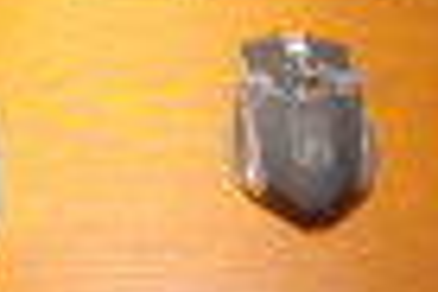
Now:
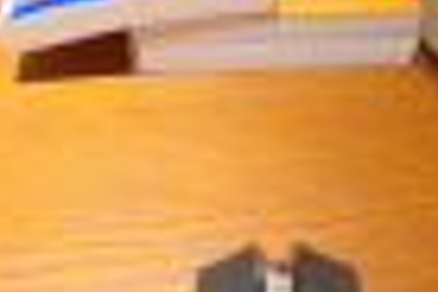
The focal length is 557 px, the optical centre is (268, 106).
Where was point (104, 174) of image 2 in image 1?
[177, 11]
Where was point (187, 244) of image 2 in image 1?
[236, 44]
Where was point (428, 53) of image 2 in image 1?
out of view
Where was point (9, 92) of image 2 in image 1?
out of view
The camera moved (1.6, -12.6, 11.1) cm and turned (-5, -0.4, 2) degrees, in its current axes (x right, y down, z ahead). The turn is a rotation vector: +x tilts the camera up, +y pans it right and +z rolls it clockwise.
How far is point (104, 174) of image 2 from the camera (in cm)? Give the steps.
Same point in image 1: (177, 11)
Lens distortion: too large to triangulate
Estimated depth ≈ 25.4 cm
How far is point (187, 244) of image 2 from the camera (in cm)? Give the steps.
Same point in image 1: (236, 44)
Lens distortion: small
With the camera's turn undone = (236, 44) rotated by (5, 0.4, -2) degrees = (236, -5)
Shift in y = -5 − 244 = -249 px
Pixels from centre = -5 − 106 = -111 px
Depth = (focal length × move down − pixels from centre × move ahead) ÷ shift = (557 × (-12.6) − (-111) × 11.1) ÷ (-249) = (-7018.2 − (-1232.1)) ÷ (-249) = -5786.1 ÷ (-249) = 23.2 cm
